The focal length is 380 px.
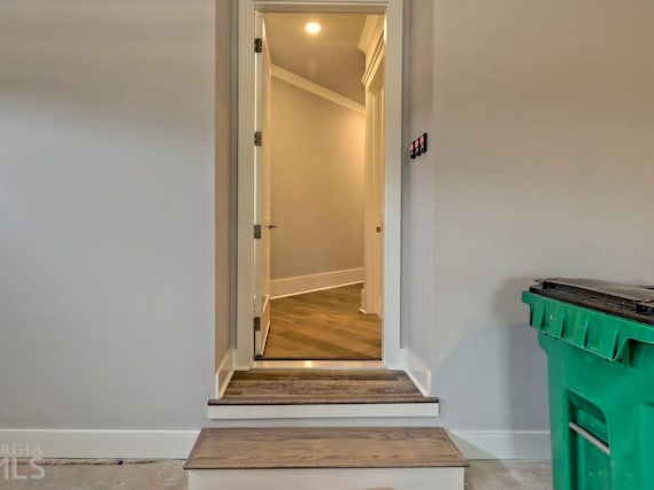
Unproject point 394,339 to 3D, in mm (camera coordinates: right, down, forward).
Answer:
(373, 523, 2102)

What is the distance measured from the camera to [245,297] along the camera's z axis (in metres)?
2.06

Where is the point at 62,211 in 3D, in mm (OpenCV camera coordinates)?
(-1207, -152, 1665)

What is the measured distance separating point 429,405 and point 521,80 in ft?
5.04

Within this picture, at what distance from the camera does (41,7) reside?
166cm

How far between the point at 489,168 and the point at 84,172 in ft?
6.05

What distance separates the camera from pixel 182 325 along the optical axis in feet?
5.54

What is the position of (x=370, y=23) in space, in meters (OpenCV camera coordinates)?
(0.34, -1.76, 3.00)

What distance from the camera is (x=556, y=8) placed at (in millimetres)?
1748

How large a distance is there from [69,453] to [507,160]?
2.39 meters

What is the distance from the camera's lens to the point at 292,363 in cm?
217

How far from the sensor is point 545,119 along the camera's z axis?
1.76 m

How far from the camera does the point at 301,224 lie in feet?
15.5

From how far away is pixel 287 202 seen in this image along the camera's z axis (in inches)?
178

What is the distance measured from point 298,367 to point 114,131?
1.52 metres

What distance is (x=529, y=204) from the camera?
175 cm

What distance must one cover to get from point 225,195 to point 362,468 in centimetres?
139

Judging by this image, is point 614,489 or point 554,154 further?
point 554,154

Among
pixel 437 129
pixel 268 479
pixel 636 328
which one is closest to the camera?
pixel 636 328

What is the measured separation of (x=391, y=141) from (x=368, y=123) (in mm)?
1525

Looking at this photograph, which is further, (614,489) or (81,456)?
(81,456)

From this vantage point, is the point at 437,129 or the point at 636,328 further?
the point at 437,129

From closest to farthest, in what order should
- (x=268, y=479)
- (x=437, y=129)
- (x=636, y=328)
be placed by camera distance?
(x=636, y=328)
(x=268, y=479)
(x=437, y=129)
